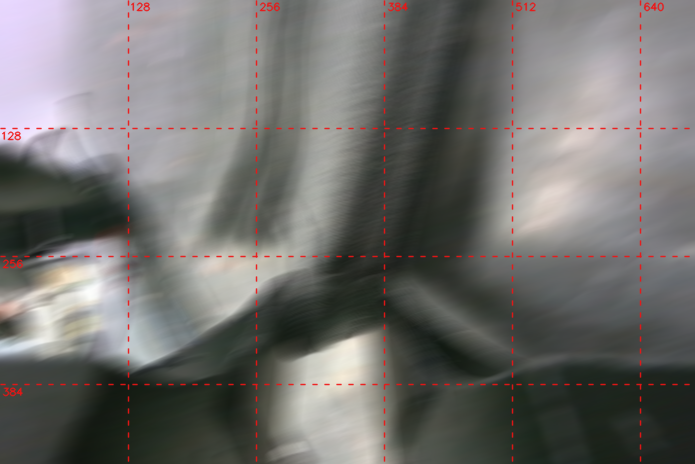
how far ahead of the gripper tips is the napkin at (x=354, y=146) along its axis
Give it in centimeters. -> 1 centimetre
